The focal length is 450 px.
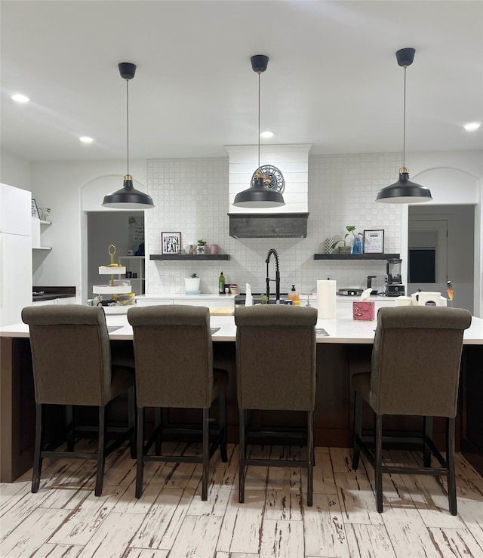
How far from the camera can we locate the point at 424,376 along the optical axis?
2.30 meters

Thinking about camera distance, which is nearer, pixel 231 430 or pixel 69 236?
pixel 231 430

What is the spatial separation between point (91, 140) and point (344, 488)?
4.45 m

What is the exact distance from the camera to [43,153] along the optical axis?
19.0 feet

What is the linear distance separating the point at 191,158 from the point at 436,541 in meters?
5.10

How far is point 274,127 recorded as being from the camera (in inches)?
187

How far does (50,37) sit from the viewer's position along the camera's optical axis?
2.88 meters

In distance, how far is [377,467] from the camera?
2.37m

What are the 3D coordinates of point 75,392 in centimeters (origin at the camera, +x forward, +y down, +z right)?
(251, 63, -92)

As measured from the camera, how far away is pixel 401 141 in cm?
526

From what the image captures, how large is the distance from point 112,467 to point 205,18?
2.77 meters

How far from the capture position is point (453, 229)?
22.8 feet

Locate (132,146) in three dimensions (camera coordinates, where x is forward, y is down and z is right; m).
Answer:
(5.47, -1.59, -1.32)

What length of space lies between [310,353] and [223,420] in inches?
33.2

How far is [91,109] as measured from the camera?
13.7 ft

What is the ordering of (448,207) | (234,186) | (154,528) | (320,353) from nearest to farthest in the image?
1. (154,528)
2. (320,353)
3. (234,186)
4. (448,207)

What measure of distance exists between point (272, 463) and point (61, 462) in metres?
1.43

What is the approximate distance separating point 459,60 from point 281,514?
3164 mm

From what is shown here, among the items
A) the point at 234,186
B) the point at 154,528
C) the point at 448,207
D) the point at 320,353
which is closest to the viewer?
the point at 154,528

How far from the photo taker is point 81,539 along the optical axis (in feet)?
6.93

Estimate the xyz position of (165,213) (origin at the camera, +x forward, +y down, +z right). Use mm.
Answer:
(6098, -883, -1020)

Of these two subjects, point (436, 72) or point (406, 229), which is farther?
point (406, 229)

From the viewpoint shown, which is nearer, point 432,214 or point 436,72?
point 436,72
